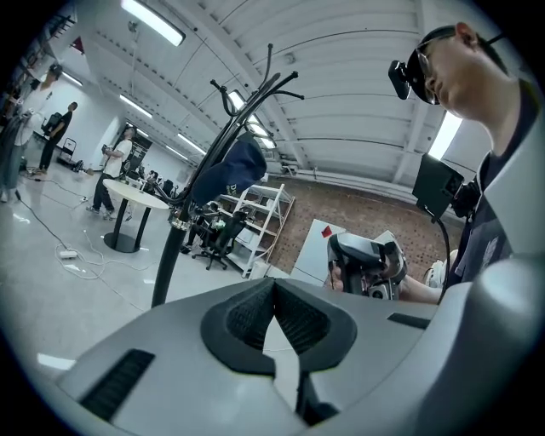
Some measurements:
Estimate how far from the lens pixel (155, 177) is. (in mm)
approx. 3619 mm
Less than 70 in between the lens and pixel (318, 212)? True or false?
false
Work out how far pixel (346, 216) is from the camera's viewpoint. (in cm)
approx. 238.8 cm
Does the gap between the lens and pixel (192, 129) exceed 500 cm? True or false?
false
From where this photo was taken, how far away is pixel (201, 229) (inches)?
approx. 85.6 in
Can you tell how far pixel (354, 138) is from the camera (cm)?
approx. 170.7 cm
